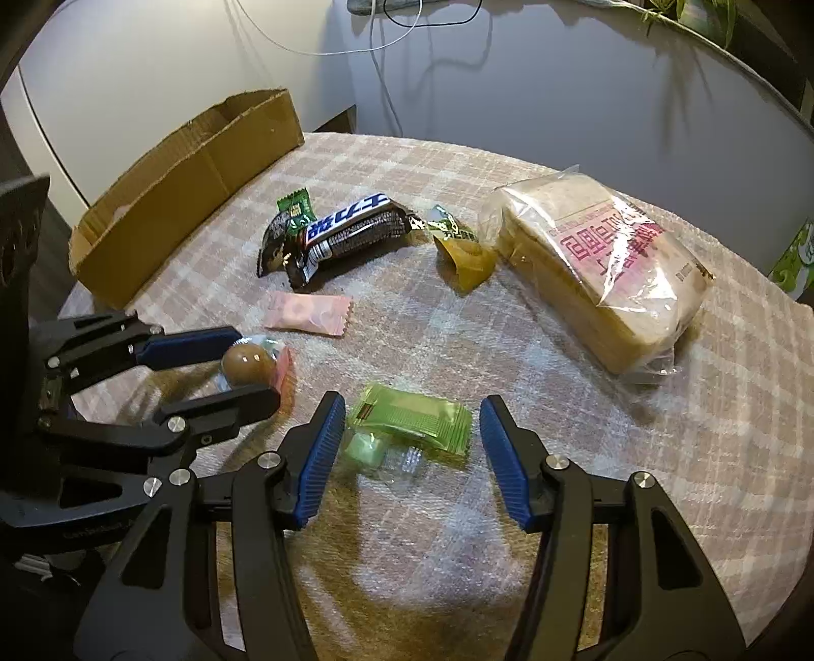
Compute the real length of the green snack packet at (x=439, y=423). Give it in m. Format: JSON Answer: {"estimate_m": 0.046}
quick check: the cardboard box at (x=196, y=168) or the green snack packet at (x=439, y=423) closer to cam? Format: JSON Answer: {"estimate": "green snack packet"}
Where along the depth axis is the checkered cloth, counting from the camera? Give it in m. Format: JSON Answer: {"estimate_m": 0.090}
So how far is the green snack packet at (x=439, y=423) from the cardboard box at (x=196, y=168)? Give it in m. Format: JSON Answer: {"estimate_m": 0.257}
